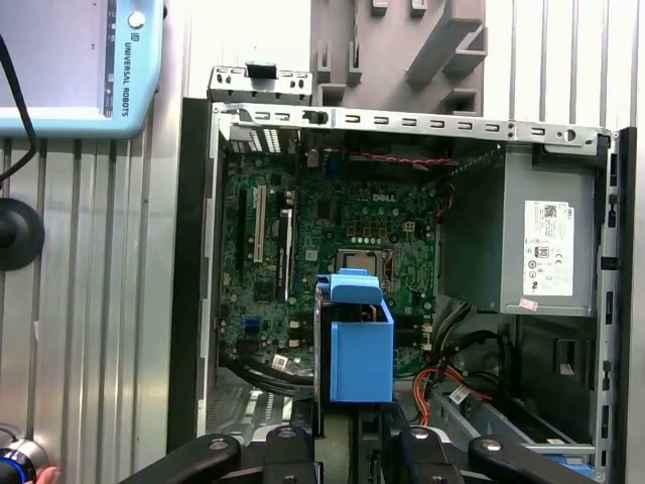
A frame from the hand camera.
Nearer to camera: the spot at pixel (521, 199), or the spot at pixel (88, 150)?
=> the spot at pixel (521, 199)
Compared with the spot at pixel (539, 144), is the spot at pixel (457, 196) closer to the camera?
=> no
Let me know the depth of the spot at pixel (17, 64).
=> 17.0in
Identify the one closer to the camera: the spot at pixel (304, 135) or the spot at pixel (325, 233).
=> the spot at pixel (304, 135)
Based on this photo, what's the distance between the spot at pixel (539, 144) and the spot at pixel (325, 233)?
=> 9.1in
